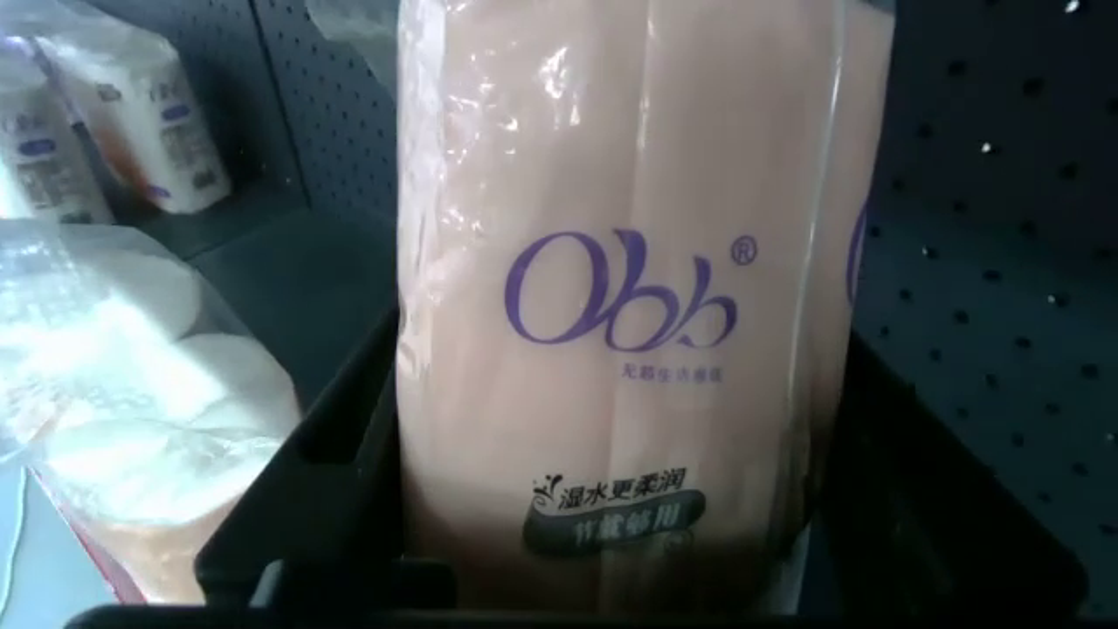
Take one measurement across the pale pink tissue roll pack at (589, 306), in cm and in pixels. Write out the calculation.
Real span ≈ 6.2 cm
Edge pixels: (402, 305), (850, 308)
Apparent span = √((850 - 402)² + (308 - 305)²) = 448 px
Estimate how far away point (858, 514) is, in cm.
8.4
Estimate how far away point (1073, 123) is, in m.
0.220
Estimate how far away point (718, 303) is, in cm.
7.0
